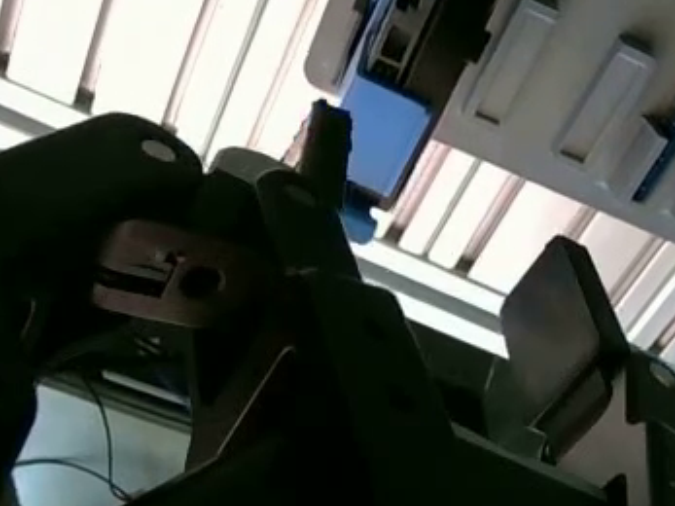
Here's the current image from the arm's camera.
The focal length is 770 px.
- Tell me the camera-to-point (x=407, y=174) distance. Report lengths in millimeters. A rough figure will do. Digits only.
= 198
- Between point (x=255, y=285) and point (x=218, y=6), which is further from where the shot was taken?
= point (x=218, y=6)
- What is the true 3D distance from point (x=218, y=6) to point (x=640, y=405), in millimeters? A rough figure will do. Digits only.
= 281
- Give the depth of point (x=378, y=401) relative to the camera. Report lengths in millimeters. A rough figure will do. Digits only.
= 78
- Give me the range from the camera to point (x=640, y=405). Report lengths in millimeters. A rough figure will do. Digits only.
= 106
